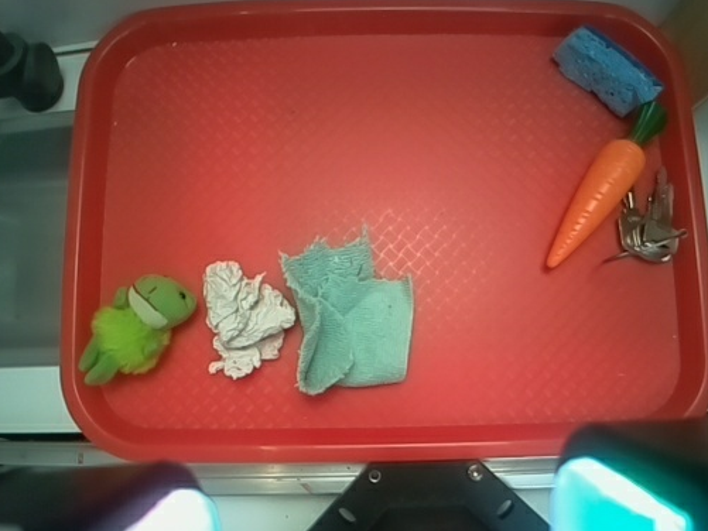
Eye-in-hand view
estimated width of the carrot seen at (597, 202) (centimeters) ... 2.7
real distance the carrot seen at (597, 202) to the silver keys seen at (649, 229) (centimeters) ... 4.4
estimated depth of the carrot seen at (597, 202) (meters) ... 0.287
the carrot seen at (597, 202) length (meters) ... 0.124
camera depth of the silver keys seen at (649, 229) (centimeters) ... 29.8
